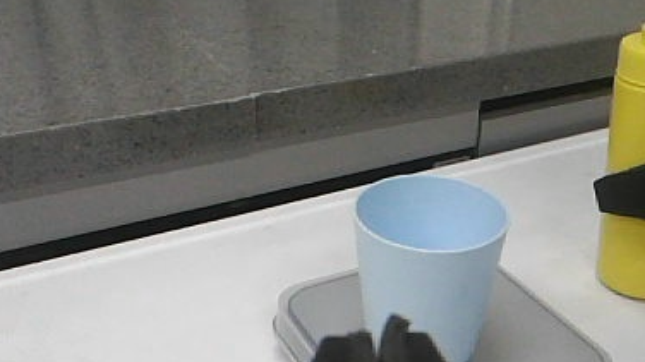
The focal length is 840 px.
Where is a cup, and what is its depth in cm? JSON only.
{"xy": [431, 232], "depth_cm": 44.9}
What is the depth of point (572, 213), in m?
0.66
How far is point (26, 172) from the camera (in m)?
0.54
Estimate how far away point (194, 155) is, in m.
0.59
